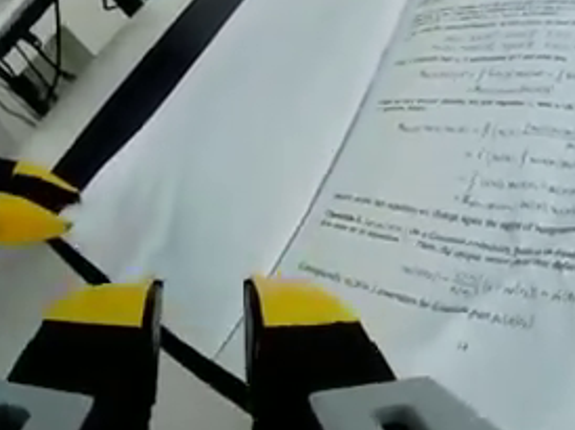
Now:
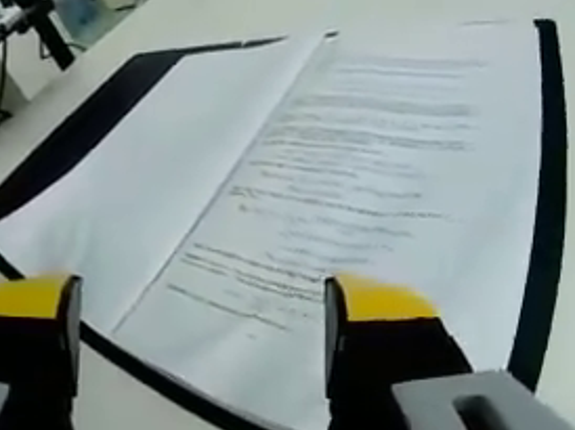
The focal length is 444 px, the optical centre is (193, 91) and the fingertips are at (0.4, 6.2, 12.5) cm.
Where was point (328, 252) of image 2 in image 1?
[559, 180]
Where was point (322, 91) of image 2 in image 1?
out of view
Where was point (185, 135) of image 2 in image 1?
[293, 48]
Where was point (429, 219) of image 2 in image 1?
out of view
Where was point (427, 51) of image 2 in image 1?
out of view
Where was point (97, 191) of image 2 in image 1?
[184, 142]
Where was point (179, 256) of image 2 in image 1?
[316, 218]
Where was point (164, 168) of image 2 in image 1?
[272, 94]
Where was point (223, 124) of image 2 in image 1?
[342, 25]
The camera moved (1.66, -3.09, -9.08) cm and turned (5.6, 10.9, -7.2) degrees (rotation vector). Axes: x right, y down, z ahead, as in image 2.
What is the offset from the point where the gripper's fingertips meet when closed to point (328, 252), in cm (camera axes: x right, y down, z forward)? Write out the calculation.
Match in image 1: (559, 180)
Lens distortion: too large to triangulate
Depth by eye ≈ 19.8 cm
Right of the camera ≈ 6.5 cm
Down from the camera ≈ 7.8 cm
Offset = (right, down, depth) - fingertips = (6.5, 7.8, 19.8) - (0.4, 6.2, 12.5) = (6.1, 1.6, 7.3) cm
Between the fingers? no
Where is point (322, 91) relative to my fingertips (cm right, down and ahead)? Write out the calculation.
Match in image 1: out of view, so can't triangulate
Depth by eye ≈ 31.3 cm
Right of the camera ≈ 9.3 cm
Down from the camera ≈ 0.0 cm
Offset = (right, down, depth) - fingertips = (9.3, 0.0, 31.3) - (0.4, 6.2, 12.5) = (8.9, -6.2, 18.8) cm
Between the fingers? no
